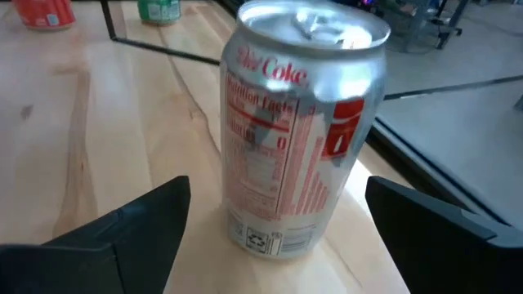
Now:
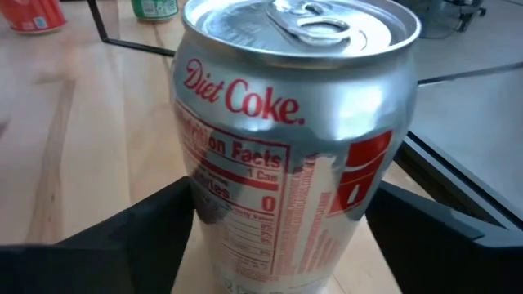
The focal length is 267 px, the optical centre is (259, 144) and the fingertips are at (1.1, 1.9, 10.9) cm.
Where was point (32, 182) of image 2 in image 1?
[62, 154]
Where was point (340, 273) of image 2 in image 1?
[330, 234]
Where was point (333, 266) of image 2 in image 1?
[324, 219]
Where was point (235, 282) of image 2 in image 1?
[246, 223]
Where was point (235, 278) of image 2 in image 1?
[247, 218]
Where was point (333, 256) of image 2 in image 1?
[324, 204]
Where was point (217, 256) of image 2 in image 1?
[235, 200]
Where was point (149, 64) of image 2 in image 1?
[156, 62]
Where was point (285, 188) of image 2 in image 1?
[293, 130]
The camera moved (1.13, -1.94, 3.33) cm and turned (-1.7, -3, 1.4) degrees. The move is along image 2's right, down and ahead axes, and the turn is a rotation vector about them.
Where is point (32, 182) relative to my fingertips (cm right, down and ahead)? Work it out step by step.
Match in image 1: (62, 154)
Lens distortion: small
Corrected for the turn = (62, 154) rotated by (1.7, 3, -1.4) degrees = (83, 150)
Shift in x = 83 - 32 = 51 px
Pixels from centre = 83 - 259 = -176 px
Depth = (focal length * move right - pixels from centre * move ahead) / shift = (267 * 1.13 - (-176) * 3.33) / 51 = (301.71 - (-586.08)) / 51 = 887.79 / 51 = 17.4 cm
Right of the camera ≈ -15.1 cm
Down from the camera ≈ 2.6 cm
From the fingertips = (right, down, depth) - fingertips = (-15.1, 2.6, 17.4) - (1.1, 1.9, 10.9) = (-16.2, 0.7, 6.5) cm
If I closed now, would that point be between the fingertips? no
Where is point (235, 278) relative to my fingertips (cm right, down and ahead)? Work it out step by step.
Match in image 1: (247, 218)
Lens distortion: small
Corrected for the turn = (247, 218) rotated by (1.7, 3, -1.4) degrees = (263, 210)
Shift in y = 210 - 278 = -68 px
Pixels from centre = 210 - 144 = 66 px
Depth = (focal length * move down - pixels from centre * move ahead) / shift = (267 * (-1.94) - 66 * 3.33) / (-68) = (-517.98 - 219.78) / (-68) = -737.76 / (-68) = 10.8 cm
Right of the camera = (x - centre x) * depth / focal length = (235 - 259) * 10.8 / 267 = -1.0 cm
Down from the camera = (y - centre y) * depth / focal length = (278 - 144) * 10.8 / 267 = 5.4 cm
From the fingertips = (right, down, depth) - fingertips = (-1.0, 5.4, 10.8) - (1.1, 1.9, 10.9) = (-2.1, 3.5, -0.1) cm
If I closed now, would that point be between the fingertips? no
